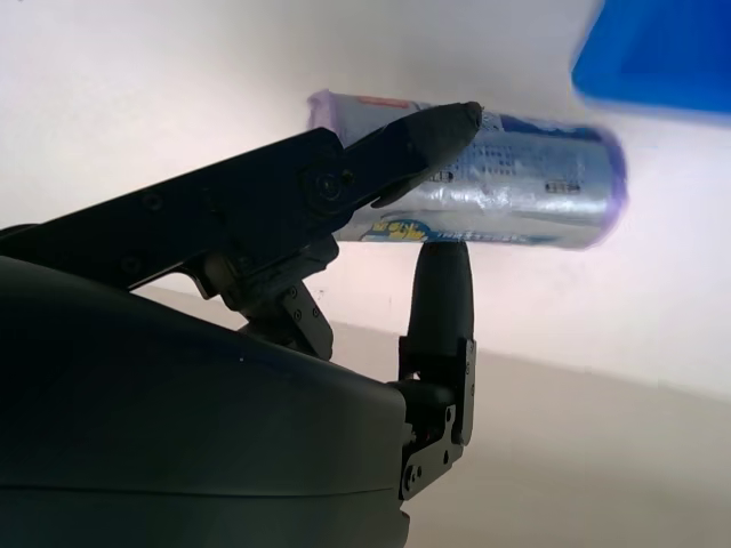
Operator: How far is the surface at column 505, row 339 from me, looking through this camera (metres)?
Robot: roughly 0.487 metres
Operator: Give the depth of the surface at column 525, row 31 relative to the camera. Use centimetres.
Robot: roughly 17.1 centimetres
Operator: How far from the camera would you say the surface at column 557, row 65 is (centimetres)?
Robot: roughly 18.2 centimetres
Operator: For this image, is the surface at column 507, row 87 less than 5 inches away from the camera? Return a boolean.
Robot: false
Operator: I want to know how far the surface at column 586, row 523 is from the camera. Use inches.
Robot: roughly 23.1 inches
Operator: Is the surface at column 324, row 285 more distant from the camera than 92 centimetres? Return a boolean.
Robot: false
